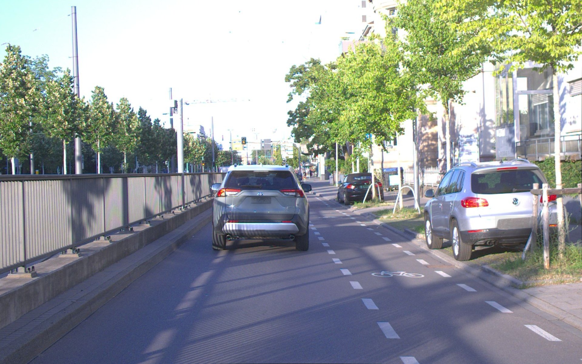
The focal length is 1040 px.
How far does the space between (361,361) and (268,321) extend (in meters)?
2.36

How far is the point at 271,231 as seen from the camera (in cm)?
1863

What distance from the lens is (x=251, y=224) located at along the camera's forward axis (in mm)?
18672

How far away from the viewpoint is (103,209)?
47.8ft

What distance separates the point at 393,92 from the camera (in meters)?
34.1

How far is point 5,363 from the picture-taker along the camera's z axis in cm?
746

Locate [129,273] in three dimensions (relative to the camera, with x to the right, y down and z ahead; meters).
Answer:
(-2.14, 1.27, 13.92)

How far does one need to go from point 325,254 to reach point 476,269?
11.9 feet

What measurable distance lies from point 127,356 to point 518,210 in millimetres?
10396

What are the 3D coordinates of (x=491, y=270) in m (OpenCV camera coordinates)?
(3.14, 1.41, 16.06)

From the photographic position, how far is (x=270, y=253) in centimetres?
1942

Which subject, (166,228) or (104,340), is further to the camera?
(166,228)

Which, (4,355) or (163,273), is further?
(163,273)

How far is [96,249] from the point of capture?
14092 mm

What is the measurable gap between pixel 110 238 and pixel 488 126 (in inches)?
1280

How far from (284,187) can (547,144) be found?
13.3 metres

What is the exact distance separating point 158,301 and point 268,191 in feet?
22.3

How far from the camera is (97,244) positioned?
14.9m

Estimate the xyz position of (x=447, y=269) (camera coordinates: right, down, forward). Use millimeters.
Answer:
(2589, 1480, 16967)

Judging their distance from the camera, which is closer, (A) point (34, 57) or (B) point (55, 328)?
(B) point (55, 328)

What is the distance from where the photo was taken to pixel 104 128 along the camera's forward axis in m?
59.0

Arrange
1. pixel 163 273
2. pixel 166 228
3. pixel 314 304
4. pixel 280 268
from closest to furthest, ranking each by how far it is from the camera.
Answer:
pixel 314 304
pixel 163 273
pixel 280 268
pixel 166 228

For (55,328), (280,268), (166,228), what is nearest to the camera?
(55,328)
